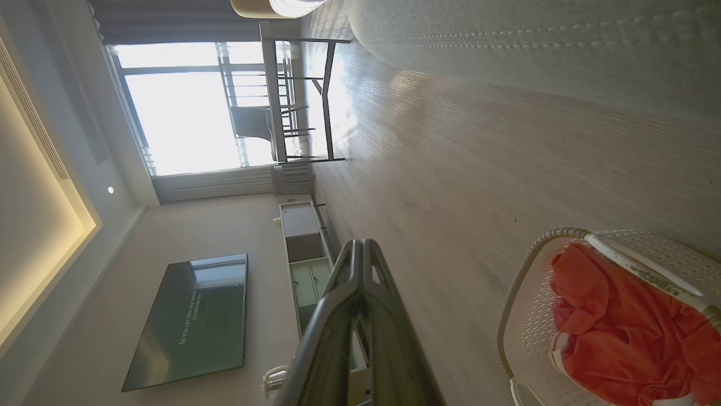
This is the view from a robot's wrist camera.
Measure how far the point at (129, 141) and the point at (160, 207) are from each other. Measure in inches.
32.6 in.

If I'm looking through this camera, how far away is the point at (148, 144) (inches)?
128.8 in.

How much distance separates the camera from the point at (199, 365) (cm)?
177.3 cm.

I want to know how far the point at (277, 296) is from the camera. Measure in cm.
232.5 cm.

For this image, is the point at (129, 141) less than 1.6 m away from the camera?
No.

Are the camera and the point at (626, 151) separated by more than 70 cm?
No.

